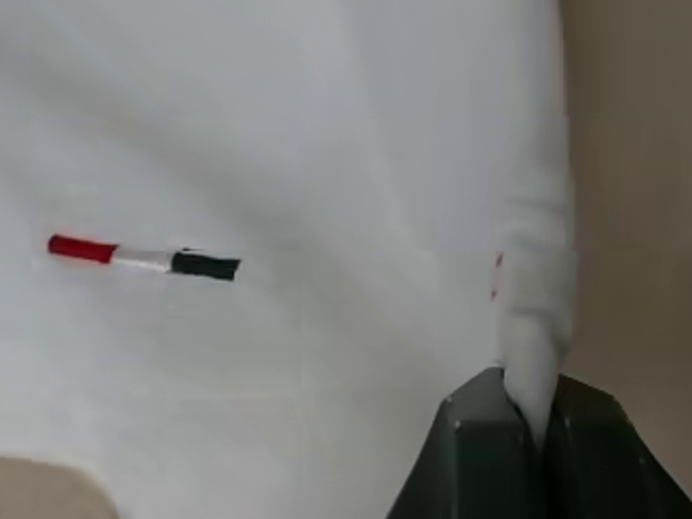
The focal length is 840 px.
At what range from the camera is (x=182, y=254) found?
15.9 cm

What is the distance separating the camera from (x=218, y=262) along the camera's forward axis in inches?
6.11

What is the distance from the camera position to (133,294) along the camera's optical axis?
0.540 feet

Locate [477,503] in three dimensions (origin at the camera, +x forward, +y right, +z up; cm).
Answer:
(6.5, 1.1, -2.0)

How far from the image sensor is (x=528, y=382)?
78 millimetres

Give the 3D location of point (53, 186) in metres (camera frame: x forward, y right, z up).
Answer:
(0.172, -0.057, 0.014)

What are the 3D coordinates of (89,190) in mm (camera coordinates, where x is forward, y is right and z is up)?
(169, -49, 13)

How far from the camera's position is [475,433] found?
0.235 ft

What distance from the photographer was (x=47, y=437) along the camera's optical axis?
0.613 ft

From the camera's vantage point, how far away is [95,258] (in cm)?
16.8

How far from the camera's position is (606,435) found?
0.071 meters

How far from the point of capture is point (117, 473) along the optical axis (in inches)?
6.93
